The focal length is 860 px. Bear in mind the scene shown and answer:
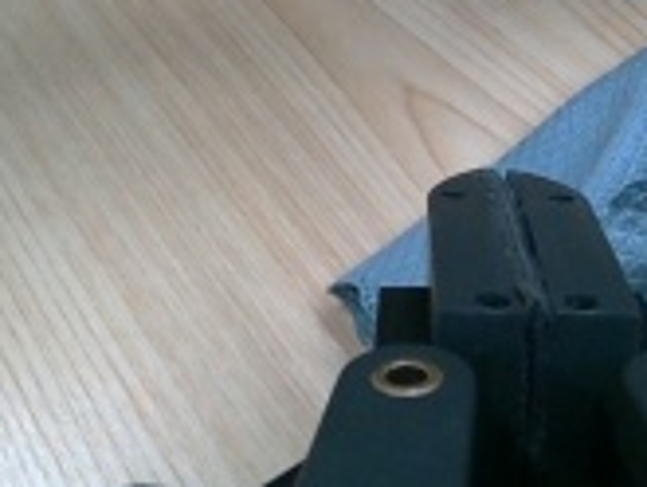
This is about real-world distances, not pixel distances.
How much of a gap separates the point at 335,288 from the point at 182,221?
0.034 m

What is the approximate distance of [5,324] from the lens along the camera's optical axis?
15.8 centimetres

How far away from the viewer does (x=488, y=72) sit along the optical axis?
0.603 feet

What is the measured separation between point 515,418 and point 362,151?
102 mm

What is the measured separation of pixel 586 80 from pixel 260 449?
104 millimetres

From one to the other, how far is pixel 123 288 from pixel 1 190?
3.6 centimetres

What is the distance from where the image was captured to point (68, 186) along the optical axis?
0.571 feet

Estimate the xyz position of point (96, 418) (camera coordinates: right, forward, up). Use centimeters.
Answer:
(-3.6, 14.6, -2.8)

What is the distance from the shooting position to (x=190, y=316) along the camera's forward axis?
0.156m

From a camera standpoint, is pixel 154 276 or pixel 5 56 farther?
pixel 5 56

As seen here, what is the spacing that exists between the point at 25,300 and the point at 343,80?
77 millimetres

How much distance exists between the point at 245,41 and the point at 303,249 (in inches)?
2.31

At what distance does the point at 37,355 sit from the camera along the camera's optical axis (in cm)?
15.4

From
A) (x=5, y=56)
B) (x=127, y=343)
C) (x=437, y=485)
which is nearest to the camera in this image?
(x=437, y=485)

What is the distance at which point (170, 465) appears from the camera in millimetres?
141

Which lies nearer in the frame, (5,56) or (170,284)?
(170,284)

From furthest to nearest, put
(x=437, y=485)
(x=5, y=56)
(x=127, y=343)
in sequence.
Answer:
1. (x=5, y=56)
2. (x=127, y=343)
3. (x=437, y=485)

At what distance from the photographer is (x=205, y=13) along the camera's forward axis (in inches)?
7.88

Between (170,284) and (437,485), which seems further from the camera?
(170,284)

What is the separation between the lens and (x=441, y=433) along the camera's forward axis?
0.213ft

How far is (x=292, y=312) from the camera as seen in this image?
0.154m

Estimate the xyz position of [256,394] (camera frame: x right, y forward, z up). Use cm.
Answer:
(-1.1, 14.6, -2.5)

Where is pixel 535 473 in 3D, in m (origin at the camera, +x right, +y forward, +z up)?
(0.020, 0.079, -0.022)
